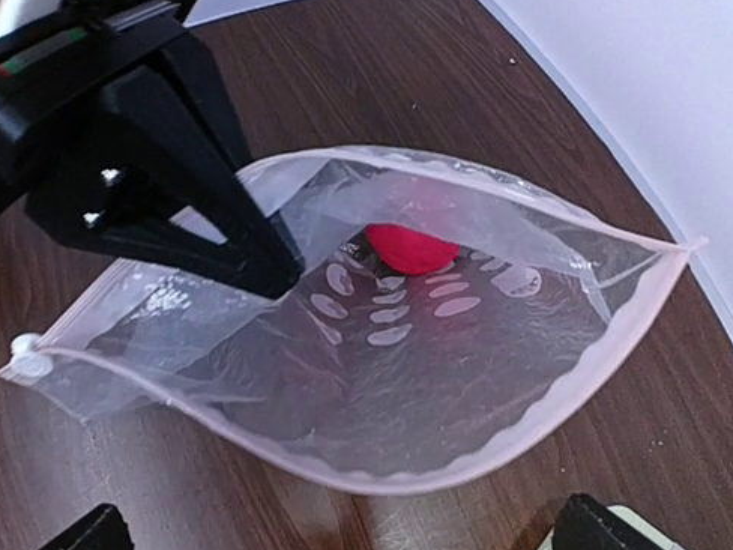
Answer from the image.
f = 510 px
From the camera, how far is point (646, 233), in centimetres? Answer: Maybe 47.2 centimetres.
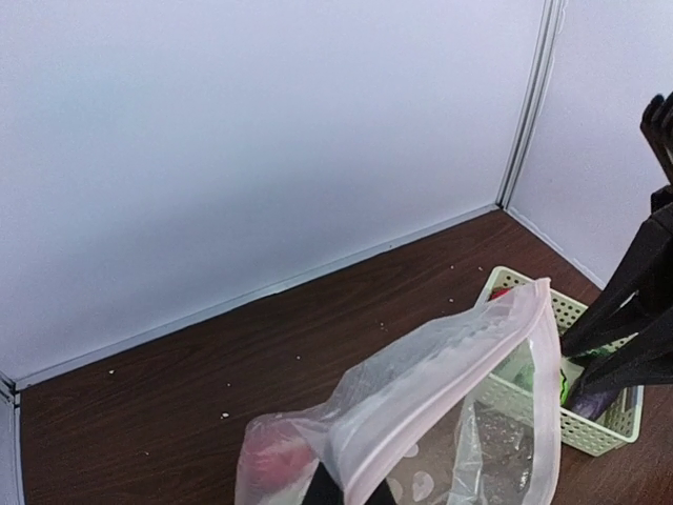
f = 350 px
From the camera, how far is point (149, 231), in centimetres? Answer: Maybe 45.1 centimetres.
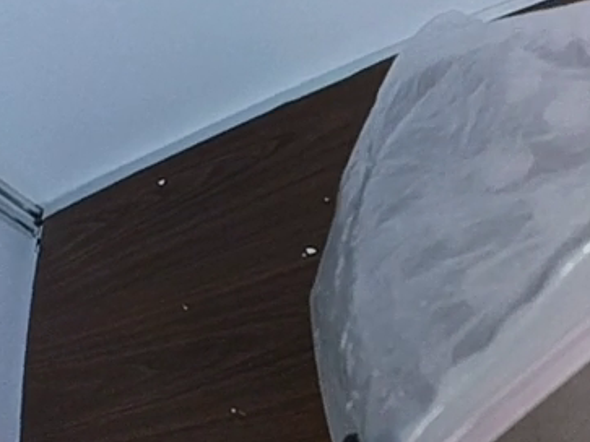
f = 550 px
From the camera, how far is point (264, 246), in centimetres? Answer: Maybe 47.1 centimetres.
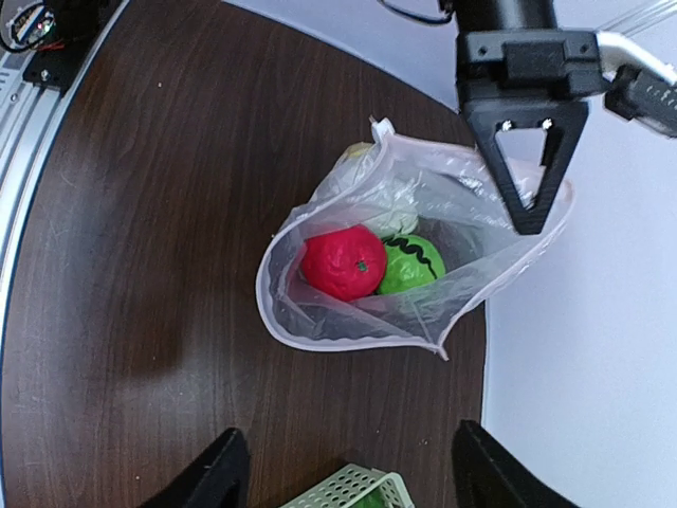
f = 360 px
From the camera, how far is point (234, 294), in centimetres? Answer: Maybe 38.6 centimetres.
